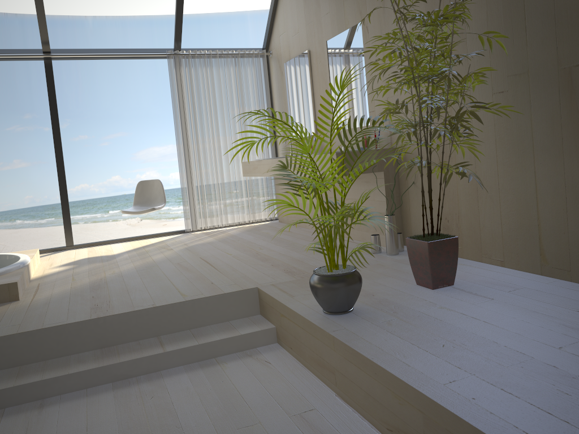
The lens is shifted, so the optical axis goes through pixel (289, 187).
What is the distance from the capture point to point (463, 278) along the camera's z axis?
9.28 ft

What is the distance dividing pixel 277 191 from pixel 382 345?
4148 millimetres

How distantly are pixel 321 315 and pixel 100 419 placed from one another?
3.49 feet

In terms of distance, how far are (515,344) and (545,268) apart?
1027 mm

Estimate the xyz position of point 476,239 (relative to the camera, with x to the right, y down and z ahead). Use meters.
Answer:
(1.19, 0.34, 3.19)

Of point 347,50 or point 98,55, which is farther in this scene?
point 98,55

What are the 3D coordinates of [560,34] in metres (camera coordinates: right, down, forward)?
(1.35, -0.76, 2.49)

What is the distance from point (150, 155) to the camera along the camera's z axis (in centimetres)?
1557

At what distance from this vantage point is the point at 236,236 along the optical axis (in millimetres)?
5257

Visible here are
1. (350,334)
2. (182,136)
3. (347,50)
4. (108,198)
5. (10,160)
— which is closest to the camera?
(350,334)

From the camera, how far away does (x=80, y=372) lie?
244 cm

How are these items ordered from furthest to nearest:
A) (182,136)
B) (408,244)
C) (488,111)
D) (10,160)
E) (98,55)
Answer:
(10,160), (182,136), (98,55), (408,244), (488,111)

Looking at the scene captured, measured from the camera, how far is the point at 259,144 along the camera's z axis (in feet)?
20.1

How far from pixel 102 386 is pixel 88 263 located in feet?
7.29

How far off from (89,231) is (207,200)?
1053 centimetres

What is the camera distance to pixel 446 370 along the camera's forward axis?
67.2 inches

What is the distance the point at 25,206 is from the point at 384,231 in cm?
1322

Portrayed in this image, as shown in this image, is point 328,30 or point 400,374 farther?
point 328,30

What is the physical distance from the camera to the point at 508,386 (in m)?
1.56

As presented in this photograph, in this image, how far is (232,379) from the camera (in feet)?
7.90

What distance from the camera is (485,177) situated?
306 centimetres

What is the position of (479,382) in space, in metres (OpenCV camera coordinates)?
(0.61, 0.63, 1.60)

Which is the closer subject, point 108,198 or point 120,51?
point 120,51
